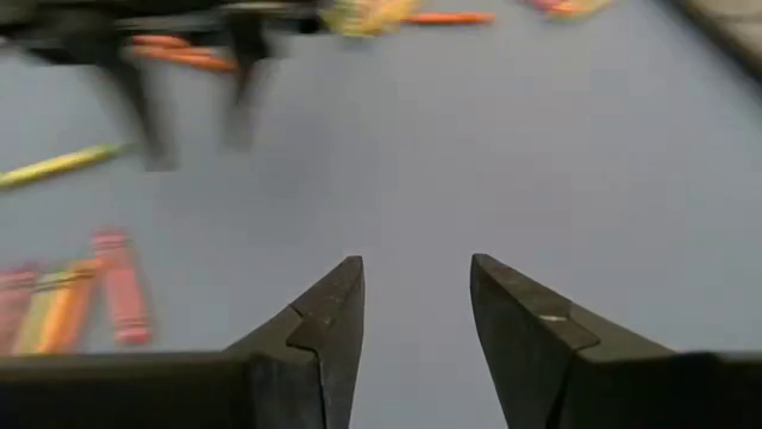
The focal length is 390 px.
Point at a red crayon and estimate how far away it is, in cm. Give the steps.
Position in the image: (125, 299)
Edge pixels: (106, 291), (138, 282)
Span in the image = √((138 − 106)² + (291 − 282)²) = 33 px
Real span ≈ 2.0 cm
Distance from the camera = focal length × real span ÷ span in the image = 390 × 2.0 ÷ 33 = 23.6 cm
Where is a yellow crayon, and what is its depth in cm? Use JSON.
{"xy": [97, 154], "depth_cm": 30.3}
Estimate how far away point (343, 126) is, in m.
0.329
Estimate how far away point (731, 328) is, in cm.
24.5
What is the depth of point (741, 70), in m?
0.381
